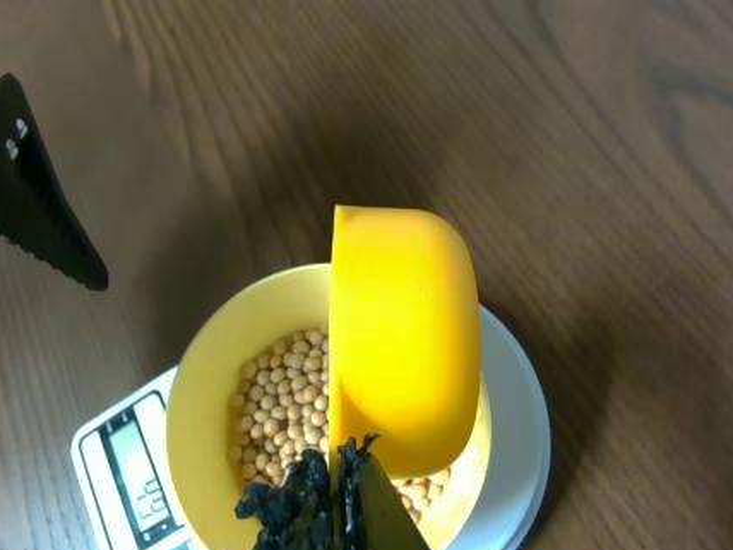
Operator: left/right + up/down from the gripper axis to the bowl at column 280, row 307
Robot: 0.7 in left, then 1.0 in down
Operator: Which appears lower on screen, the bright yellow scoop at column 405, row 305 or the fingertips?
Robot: the fingertips
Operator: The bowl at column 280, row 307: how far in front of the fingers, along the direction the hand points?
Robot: 5.3 in
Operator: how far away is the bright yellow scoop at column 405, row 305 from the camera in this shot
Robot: 4.5 in
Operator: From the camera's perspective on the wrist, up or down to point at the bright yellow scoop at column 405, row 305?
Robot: up
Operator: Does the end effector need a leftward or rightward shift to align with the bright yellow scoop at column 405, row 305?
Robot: right
